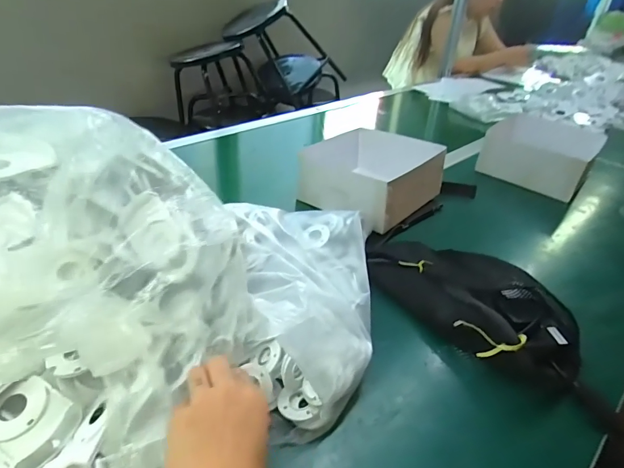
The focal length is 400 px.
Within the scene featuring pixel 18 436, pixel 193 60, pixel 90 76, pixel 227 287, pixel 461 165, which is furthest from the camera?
pixel 90 76

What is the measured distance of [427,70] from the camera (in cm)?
198.6

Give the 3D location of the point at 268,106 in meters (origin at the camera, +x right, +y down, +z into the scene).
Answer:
(-0.222, -0.654, 2.043)

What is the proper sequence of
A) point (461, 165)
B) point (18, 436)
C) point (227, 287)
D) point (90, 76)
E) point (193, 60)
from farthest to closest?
point (90, 76) > point (193, 60) > point (461, 165) > point (227, 287) > point (18, 436)

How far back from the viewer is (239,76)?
1913 mm

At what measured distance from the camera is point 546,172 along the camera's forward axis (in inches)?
32.59

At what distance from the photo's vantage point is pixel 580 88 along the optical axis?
139.0 centimetres

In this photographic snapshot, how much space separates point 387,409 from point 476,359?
0.12m

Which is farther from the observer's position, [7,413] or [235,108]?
[235,108]

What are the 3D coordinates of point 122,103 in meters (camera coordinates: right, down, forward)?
(-0.943, -0.650, 1.972)

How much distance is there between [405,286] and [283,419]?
24.0 centimetres

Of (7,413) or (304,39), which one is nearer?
(7,413)

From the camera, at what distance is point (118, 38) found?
182.5 cm

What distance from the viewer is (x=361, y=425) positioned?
408mm

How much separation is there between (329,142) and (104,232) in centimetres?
56.3

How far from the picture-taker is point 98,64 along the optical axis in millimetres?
1868

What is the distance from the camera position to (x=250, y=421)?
30.9 centimetres

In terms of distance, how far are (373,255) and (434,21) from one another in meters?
1.71

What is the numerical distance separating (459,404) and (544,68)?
2048mm

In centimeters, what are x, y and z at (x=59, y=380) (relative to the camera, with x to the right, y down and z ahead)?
(-23.3, 13.5, 37.0)

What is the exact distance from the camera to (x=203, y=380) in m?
0.34

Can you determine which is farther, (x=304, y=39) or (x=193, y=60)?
(x=304, y=39)

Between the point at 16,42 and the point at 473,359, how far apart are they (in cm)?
211.2
